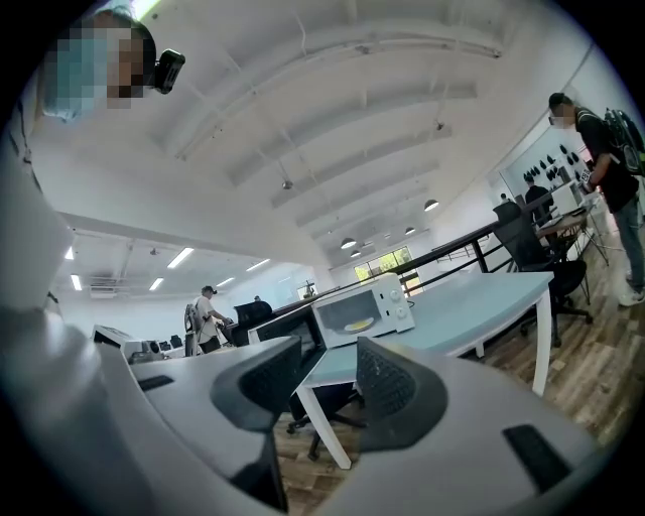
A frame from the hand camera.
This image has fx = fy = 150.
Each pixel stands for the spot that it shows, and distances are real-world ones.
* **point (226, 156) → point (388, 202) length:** 5.2 m
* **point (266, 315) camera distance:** 1.2 m
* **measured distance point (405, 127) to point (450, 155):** 2.2 m
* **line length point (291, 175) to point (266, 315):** 3.2 m
